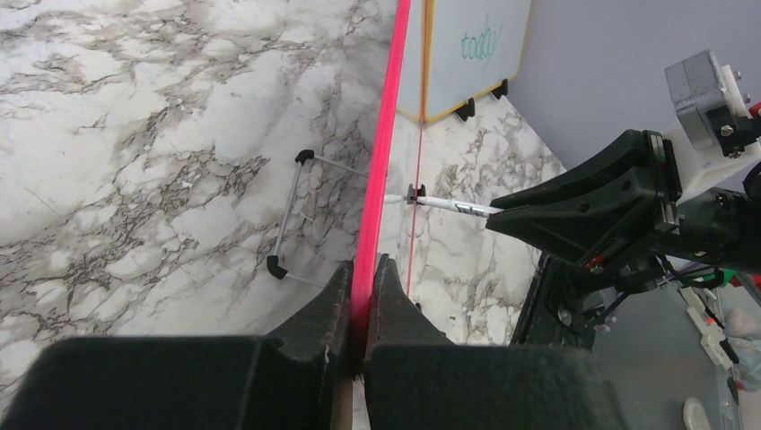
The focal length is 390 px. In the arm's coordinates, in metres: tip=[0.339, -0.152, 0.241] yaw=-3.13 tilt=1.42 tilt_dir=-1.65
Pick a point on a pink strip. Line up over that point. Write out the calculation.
Pink strip: pixel (379, 165)
Where the gripper would land: (229, 361)
Offset right in the image ≈ -0.013 m, ignoring height (the point only appears right of the landing spot because of the viewpoint)
Offset up in the image ≈ 0.023 m
Image right, in the arm's axes = (cos(yaw), sin(yaw)) = (cos(-3.13), sin(-3.13)) = (-1.000, -0.012)
Image up, in the arm's axes = (-sin(yaw), cos(yaw)) = (0.012, -1.000)
Move = offset right · image right + offset up · image up = -0.013 · (-1.000, -0.012) + 0.023 · (0.012, -1.000) = (0.013, -0.023) m
Goal = tip + move = (0.339, -0.152) + (0.013, -0.023) = (0.352, -0.175) m
Distance to move = √(0.013² + (-0.023)²) = 0.026 m
Already lined up (within 0.02 m)? 0.026 ≥ 0.02, so no
